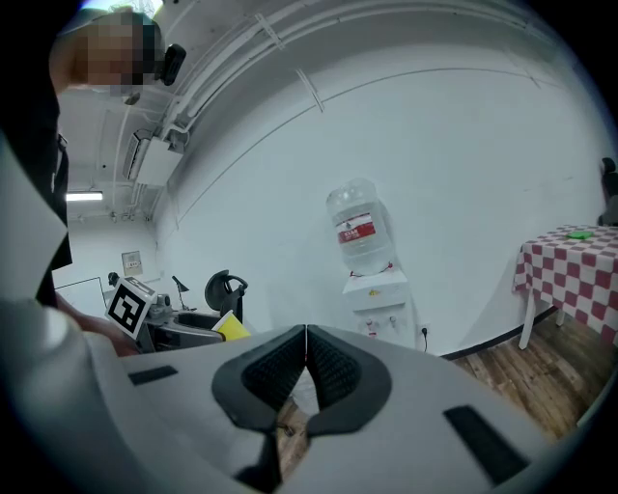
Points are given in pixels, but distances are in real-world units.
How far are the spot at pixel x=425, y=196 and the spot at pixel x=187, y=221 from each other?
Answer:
2.452 meters
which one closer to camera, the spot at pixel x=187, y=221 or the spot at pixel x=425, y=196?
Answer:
the spot at pixel x=425, y=196
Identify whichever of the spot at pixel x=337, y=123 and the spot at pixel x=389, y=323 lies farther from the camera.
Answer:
the spot at pixel x=337, y=123
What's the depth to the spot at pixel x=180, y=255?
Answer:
1.793 meters
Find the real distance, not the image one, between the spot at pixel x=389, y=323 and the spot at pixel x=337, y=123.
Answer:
1.225 meters
